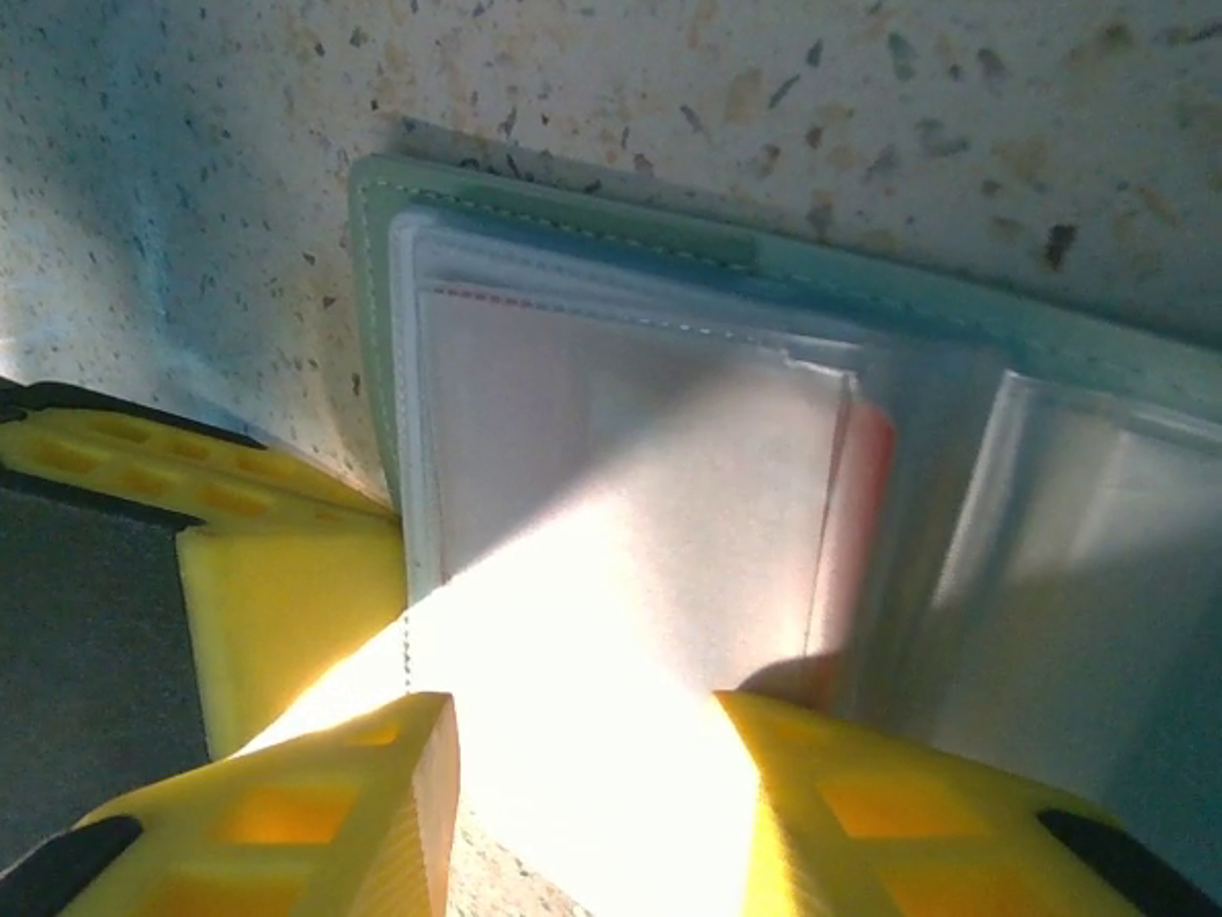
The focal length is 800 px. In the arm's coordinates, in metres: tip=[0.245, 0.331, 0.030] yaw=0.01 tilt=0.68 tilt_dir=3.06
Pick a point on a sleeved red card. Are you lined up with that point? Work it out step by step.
Sleeved red card: at (860, 488)
Going straight down, the gripper lands at: (643, 675)
Offset right in the picture ≈ 0.024 m
Offset up in the picture ≈ 0.035 m
Picture right, in the arm's axes = (cos(yaw), sin(yaw)) = (cos(0.01), sin(0.01)) = (1.000, 0.010)
Picture up, in the arm's axes = (-sin(yaw), cos(yaw)) = (-0.010, 1.000)
Move = offset right × picture right + offset up × picture up = 0.024 × (1.000, 0.010) + 0.035 × (-0.010, 1.000) = (0.024, 0.035) m
New position = tip + move = (0.245, 0.331) + (0.024, 0.035) = (0.269, 0.366) m
Distance to move = √(0.024² + 0.035²) = 0.042 m
Lined up (within 0.02 m)? 0.042 ≥ 0.02, so no
